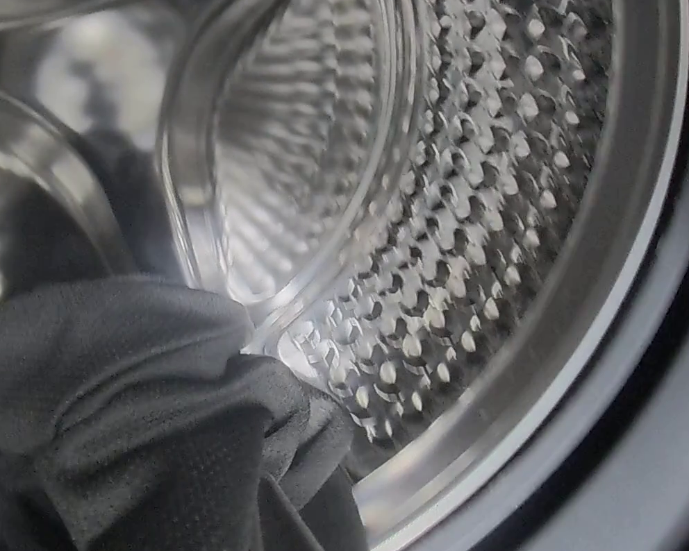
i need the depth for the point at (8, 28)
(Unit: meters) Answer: Approx. 0.111 m
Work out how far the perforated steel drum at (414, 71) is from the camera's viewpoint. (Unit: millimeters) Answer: Approx. 291 mm
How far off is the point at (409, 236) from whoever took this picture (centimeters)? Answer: Approx. 30.7 cm
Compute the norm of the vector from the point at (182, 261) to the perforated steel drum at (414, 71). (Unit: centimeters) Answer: Approx. 24.8 cm
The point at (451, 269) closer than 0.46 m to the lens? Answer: Yes
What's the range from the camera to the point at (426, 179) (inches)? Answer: Approx. 12.0 in
